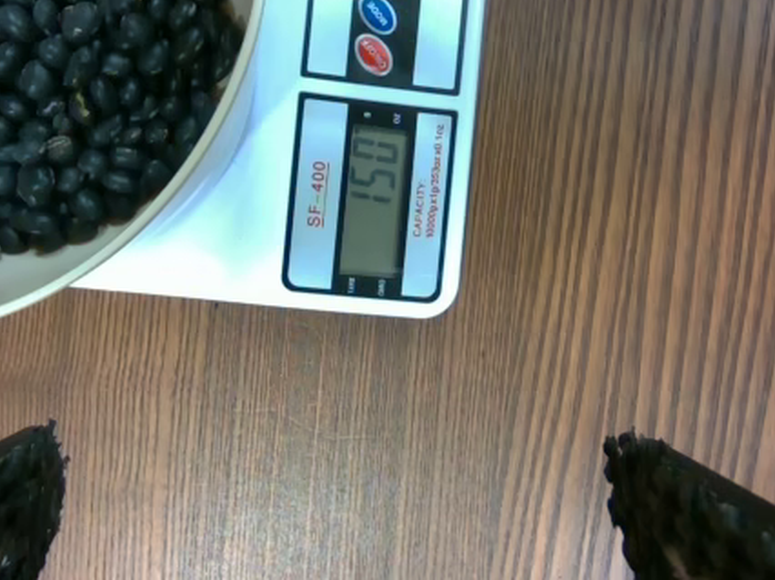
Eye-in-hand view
I need to move sideways to line up with the display near 372,228, and the move is 0.3 inches to the right.
Measured sideways from the fingers, the position of the scale near 322,228 is 0.4 inches to the left.
